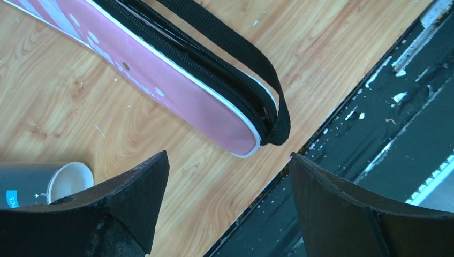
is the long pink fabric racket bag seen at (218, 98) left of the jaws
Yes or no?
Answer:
yes
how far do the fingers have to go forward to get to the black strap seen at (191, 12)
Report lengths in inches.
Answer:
8.3 in
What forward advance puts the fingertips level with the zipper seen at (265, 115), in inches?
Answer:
3.0 in
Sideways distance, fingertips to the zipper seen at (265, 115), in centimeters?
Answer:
right by 3.6 cm
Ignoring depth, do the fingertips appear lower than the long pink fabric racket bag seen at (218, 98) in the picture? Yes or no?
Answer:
yes
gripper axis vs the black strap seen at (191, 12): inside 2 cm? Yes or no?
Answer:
no
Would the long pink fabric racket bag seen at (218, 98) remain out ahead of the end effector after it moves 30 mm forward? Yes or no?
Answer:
yes
